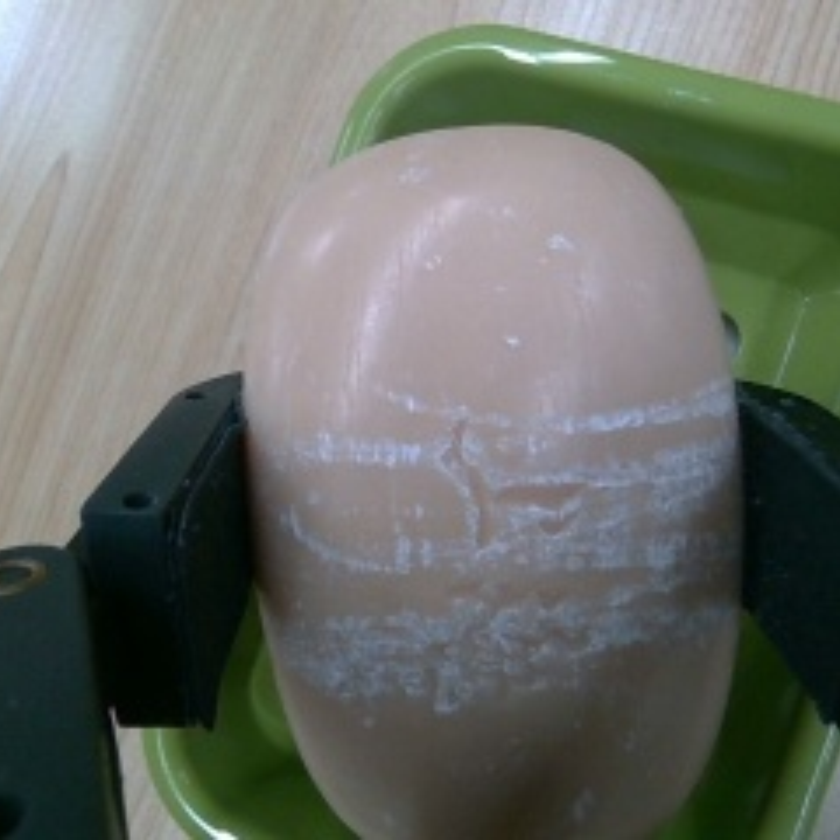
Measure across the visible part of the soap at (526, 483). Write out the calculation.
Real size ≈ 4.8 cm
Edges: (253, 483), (736, 483)
Size in pixels = 736 − 253 = 483 px
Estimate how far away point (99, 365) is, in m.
0.157
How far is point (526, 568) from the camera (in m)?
0.068
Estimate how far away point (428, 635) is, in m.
0.070
